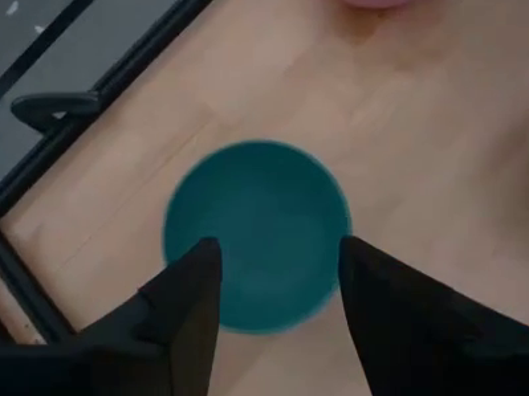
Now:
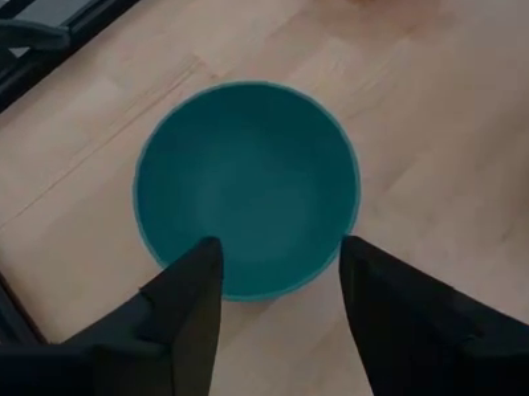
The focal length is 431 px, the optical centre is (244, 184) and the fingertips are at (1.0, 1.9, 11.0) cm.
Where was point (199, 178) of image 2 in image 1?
[218, 222]
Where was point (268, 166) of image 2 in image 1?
[276, 208]
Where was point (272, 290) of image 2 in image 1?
[283, 323]
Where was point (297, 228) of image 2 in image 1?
[304, 263]
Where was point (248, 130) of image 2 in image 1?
[257, 179]
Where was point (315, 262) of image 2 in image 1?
[320, 293]
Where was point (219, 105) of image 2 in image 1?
[229, 162]
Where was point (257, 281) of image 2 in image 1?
[270, 314]
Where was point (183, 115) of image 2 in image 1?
[199, 174]
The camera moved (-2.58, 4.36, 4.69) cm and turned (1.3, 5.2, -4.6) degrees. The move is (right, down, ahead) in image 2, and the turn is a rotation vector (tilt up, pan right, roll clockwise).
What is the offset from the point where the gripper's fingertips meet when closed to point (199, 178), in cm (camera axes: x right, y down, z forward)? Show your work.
In image 1: (218, 222)
Lens distortion: small
Corrected for the turn = (218, 222) rotated by (-1.3, -5.2, 4.6) degrees = (175, 228)
Parallax in y = 228 - 178 = 50 px
Pixels from centre = 228 - 184 = 44 px
Depth = (focal length * move down - pixels from centre * move ahead) / parallax = (431 * 4.36 - 44 * 4.69) / 50 = (1879.16 - 206.36) / 50 = 1672.8 / 50 = 33.5 cm
Right of the camera = (x - centre x) * depth / focal length = (199 - 244) * 33.5 / 431 = -3.5 cm
Down from the camera = (y - centre y) * depth / focal length = (178 - 184) * 33.5 / 431 = -0.5 cm
From the fingertips = (right, down, depth) - fingertips = (-3.5, -0.5, 33.5) - (1.0, 1.9, 11.0) = (-4.5, -2.4, 22.5) cm
If I closed now, would that point be between the fingertips? no
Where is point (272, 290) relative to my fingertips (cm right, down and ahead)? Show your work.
In image 1: (283, 323)
Lens distortion: small
Corrected for the turn = (283, 323) rotated by (-1.3, -5.2, 4.6) degrees = (232, 335)
Parallax in y = 335 - 290 = 45 px
Pixels from centre = 335 - 184 = 151 px
Depth = (focal length * move down - pixels from centre * move ahead) / parallax = (431 * 4.36 - 151 * 4.69) / 45 = (1879.16 - 708.19) / 45 = 1170.97 / 45 = 26.0 cm
Right of the camera = (x - centre x) * depth / focal length = (272 - 244) * 26.0 / 431 = 1.7 cm
Down from the camera = (y - centre y) * depth / focal length = (290 - 184) * 26.0 / 431 = 6.4 cm
From the fingertips = (right, down, depth) - fingertips = (1.7, 6.4, 26.0) - (1.0, 1.9, 11.0) = (0.7, 4.5, 15.0) cm
If I closed now, would that point be between the fingertips? no
